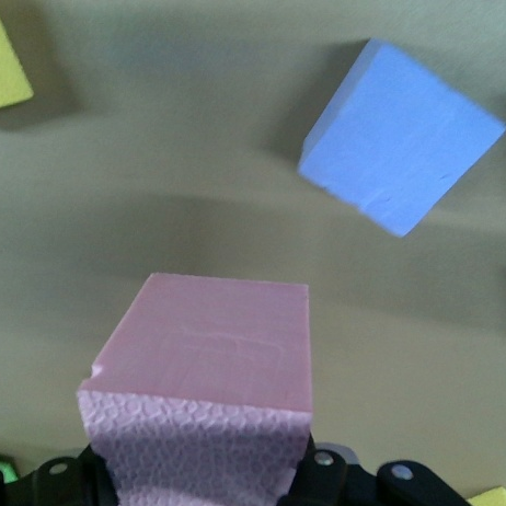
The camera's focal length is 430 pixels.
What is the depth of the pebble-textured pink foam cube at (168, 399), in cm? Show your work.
True span ≈ 6.0 cm
Opposite edges: (79, 399), (311, 399)
Apparent span = 311 − 79 = 232 px
Depth = focal length × true span ÷ apparent span = 430 × 6.0 ÷ 232 = 11.1 cm
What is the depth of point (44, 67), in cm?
24.6
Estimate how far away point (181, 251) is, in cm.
29.1
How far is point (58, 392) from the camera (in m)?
0.40
